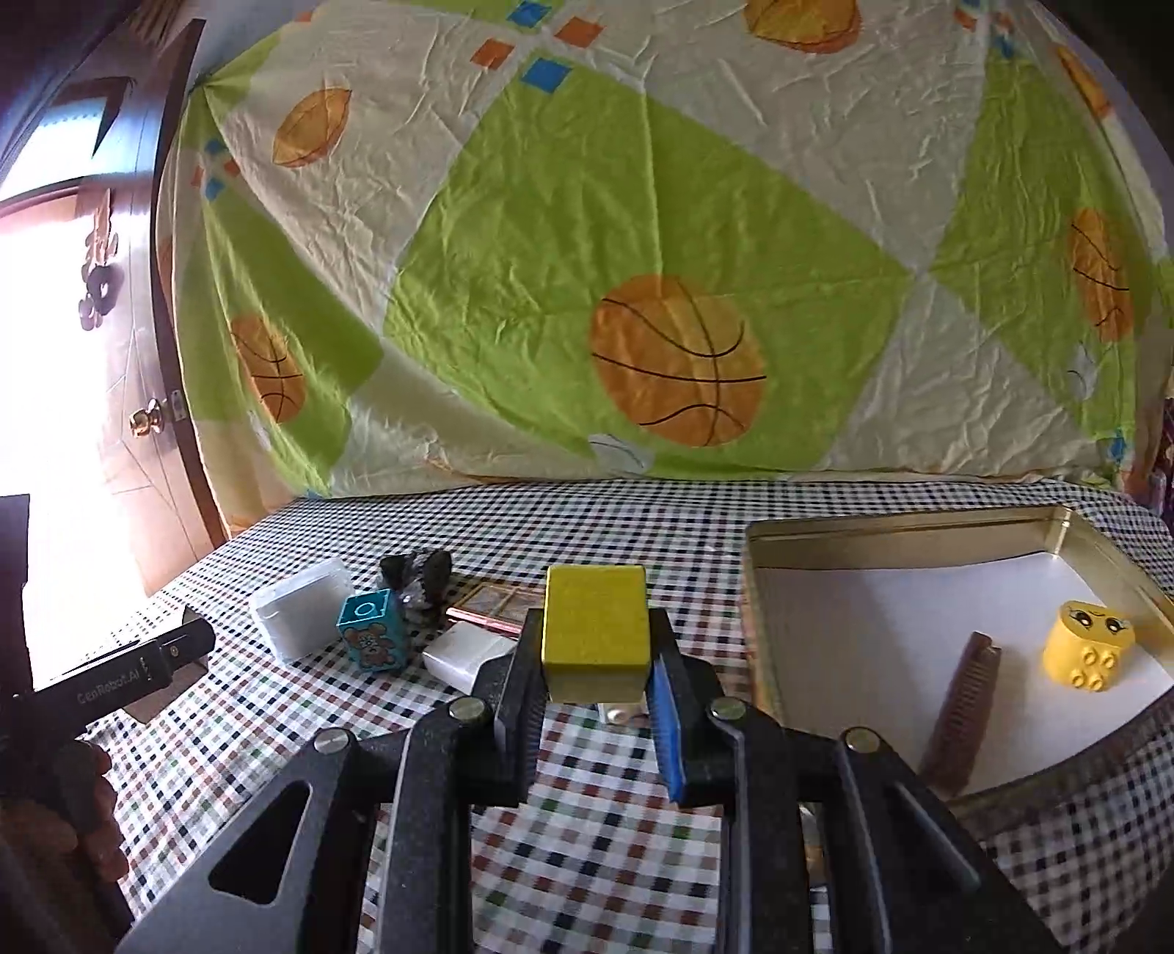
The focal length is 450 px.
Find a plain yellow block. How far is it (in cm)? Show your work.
Pixel: (596, 643)
Endpoints: (543, 634), (649, 634)
Size in pixels = 649 − 543 = 106 px
True size ≈ 2.4 cm
Depth = focal length × true size ÷ size in pixels = 450 × 2.4 ÷ 106 = 10.2 cm
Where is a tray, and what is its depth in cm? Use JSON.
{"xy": [968, 584], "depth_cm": 22.5}
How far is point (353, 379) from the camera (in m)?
0.466
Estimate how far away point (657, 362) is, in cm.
38.2
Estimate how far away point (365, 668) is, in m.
0.238
